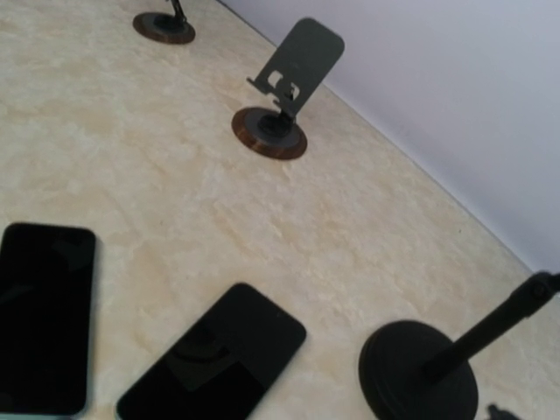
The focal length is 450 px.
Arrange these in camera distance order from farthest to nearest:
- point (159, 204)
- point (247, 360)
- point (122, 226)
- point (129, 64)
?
point (129, 64) > point (159, 204) > point (122, 226) > point (247, 360)

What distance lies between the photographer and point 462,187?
60.7 centimetres

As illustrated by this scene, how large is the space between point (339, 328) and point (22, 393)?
243 millimetres

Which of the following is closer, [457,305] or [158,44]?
[457,305]

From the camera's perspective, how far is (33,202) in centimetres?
33.9

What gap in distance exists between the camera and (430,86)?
594 mm

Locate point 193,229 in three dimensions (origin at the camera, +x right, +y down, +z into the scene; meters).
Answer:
(-0.071, 0.017, 0.383)

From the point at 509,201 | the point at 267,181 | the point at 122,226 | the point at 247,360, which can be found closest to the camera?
the point at 247,360

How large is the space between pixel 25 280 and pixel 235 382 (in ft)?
0.529

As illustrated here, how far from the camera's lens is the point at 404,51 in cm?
60.4

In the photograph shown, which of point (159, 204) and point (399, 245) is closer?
point (159, 204)

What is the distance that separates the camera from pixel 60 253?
12.11 inches

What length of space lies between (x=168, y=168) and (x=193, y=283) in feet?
0.432

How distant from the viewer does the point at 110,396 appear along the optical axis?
260 mm

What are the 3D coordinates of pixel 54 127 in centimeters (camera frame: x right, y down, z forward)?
(-21.6, -8.1, 40.6)

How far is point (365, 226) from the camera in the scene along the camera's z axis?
47.2 cm

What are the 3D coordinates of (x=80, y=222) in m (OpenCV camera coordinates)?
(-0.157, 0.010, 0.343)

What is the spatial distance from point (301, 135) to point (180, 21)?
0.883 ft

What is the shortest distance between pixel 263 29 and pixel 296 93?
303 mm

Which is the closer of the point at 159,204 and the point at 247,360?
the point at 247,360

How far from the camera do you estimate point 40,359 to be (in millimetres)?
252

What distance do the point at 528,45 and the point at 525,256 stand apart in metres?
0.281

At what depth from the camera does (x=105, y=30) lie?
0.566 m
